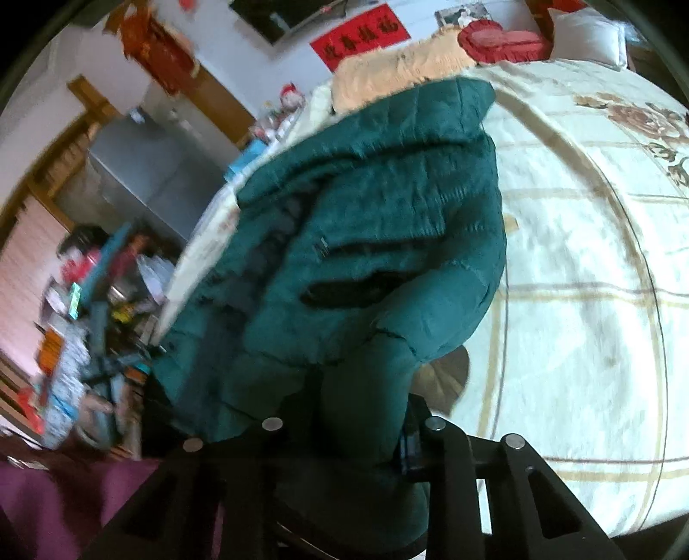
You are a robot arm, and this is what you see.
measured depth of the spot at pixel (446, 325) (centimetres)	11
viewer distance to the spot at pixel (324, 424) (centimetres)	9
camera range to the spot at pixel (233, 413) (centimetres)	17
